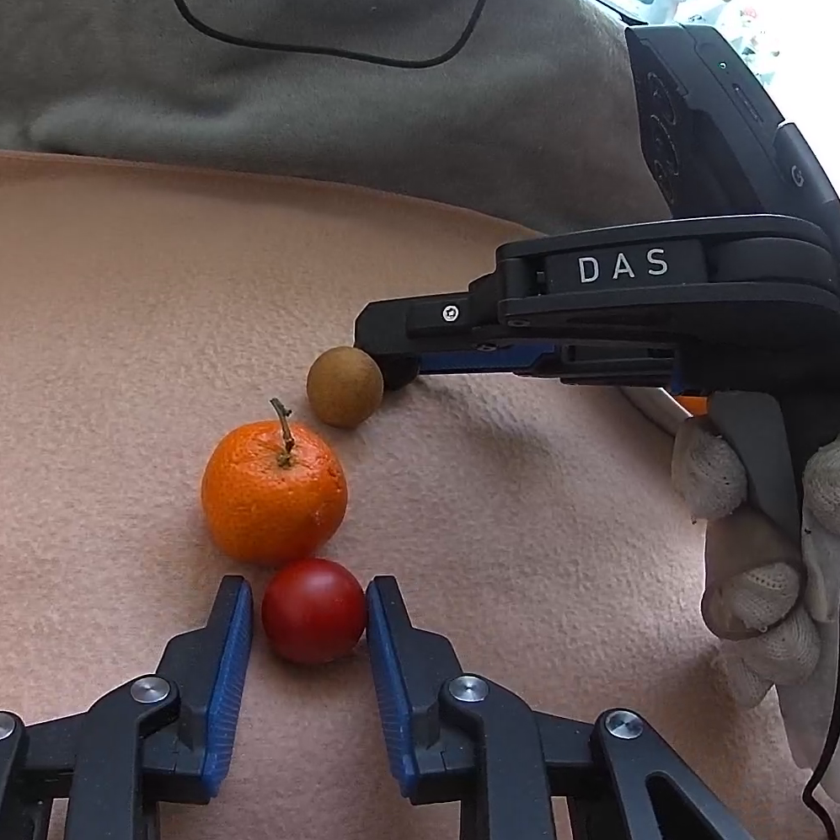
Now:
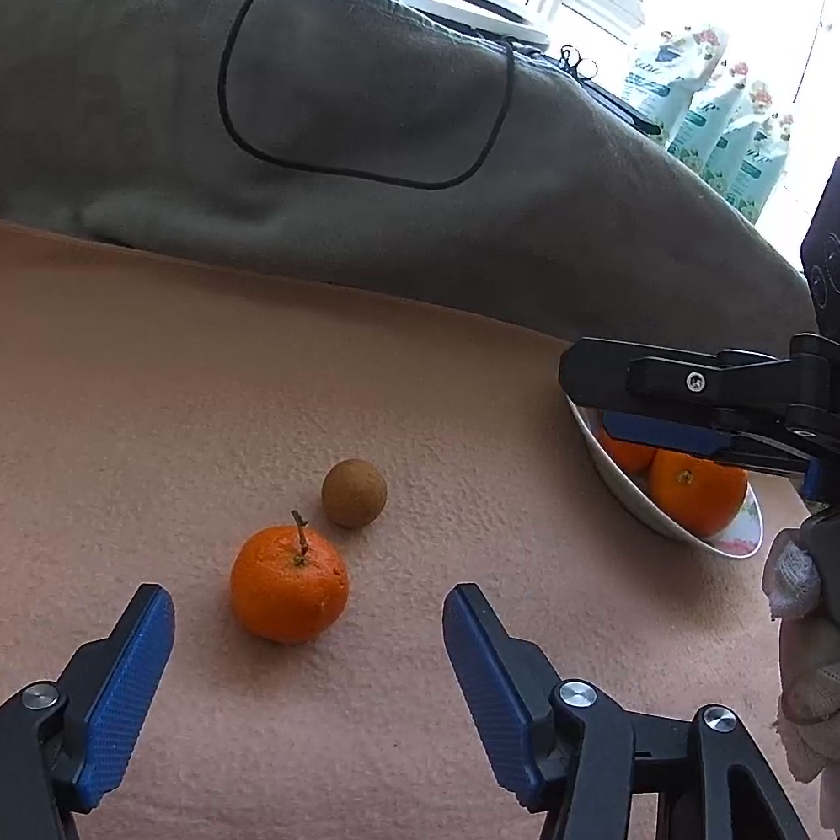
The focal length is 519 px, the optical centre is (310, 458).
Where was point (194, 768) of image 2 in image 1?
hidden
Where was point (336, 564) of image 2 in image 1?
[330, 462]
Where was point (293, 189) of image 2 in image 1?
[257, 80]
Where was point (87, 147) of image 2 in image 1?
[31, 59]
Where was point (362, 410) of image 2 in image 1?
[347, 302]
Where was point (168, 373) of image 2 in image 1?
[125, 274]
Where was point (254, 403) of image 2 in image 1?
[224, 299]
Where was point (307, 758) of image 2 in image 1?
[310, 709]
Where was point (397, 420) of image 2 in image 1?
hidden
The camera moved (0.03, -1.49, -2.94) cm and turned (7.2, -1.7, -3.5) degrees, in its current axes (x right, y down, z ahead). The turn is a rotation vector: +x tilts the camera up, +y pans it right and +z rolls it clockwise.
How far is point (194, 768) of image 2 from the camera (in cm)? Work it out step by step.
In image 1: hidden, so can't triangulate
Estimated depth ≈ 12.0 cm
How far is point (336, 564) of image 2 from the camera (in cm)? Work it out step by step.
In image 1: (330, 462)
Lens distortion: small
Corrected for the turn = (330, 462) rotated by (-7.2, 1.7, 3.5) degrees = (343, 529)
Shift in y = 529 - 564 = -35 px
Pixels from centre = 529 - 458 = 71 px
Depth = (focal length * move down - pixels from centre * move ahead) / shift = (519 * (-1.49) - 71 * (-2.94)) / (-35) = (-773.31 - (-208.74)) / (-35) = -564.57 / (-35) = 16.1 cm
